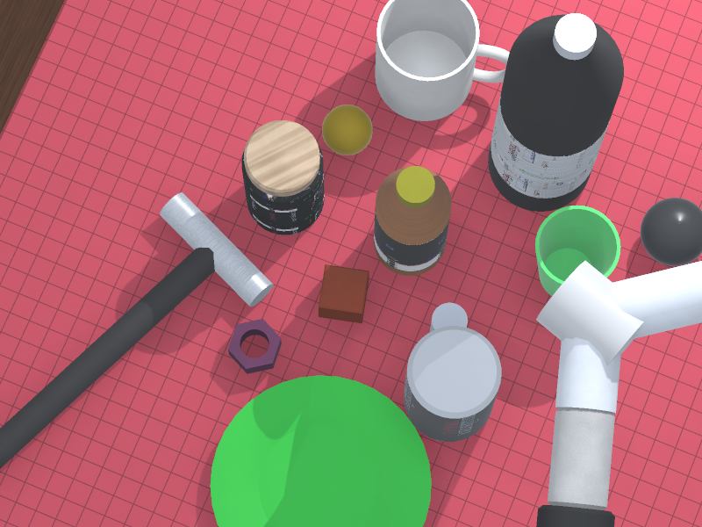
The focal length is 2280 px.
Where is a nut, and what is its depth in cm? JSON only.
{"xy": [252, 330], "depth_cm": 188.3}
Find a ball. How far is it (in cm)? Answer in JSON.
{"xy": [347, 129], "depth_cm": 190.1}
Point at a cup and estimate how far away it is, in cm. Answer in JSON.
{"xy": [575, 244], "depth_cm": 190.5}
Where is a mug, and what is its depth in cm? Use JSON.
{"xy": [430, 53], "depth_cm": 195.8}
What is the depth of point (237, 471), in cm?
185.8
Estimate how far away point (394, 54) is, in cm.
195.8
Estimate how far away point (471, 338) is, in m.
1.786
